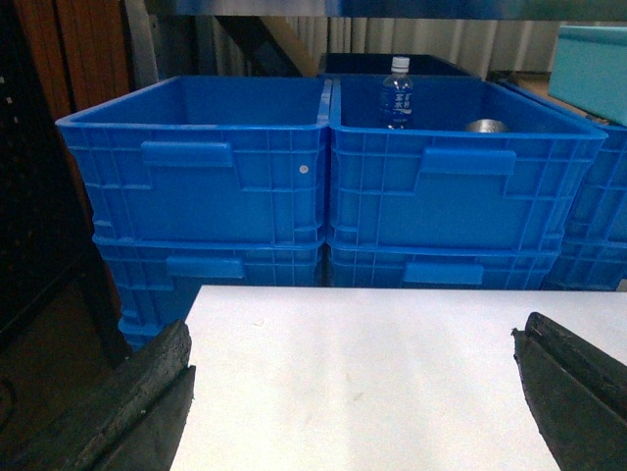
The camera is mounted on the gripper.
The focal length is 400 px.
What distance is there between the surface at (466, 431) and the surface at (372, 455)? Reply in plain English. I get 9cm.
Who's closer to the camera, the surface at (512, 252) or the surface at (16, 172)? Reply in plain English. The surface at (512, 252) is nearer the lens.
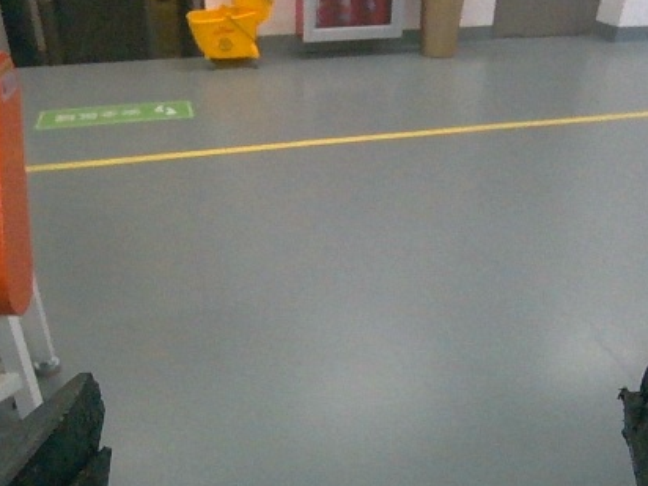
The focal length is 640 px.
What distance is there between the surface at (5, 261) and the surface at (3, 255)? Reply in plain English. I get 1cm.
Who's closer to the camera, the surface at (16, 101) or the surface at (54, 464)? Reply in plain English. The surface at (54, 464) is nearer the lens.
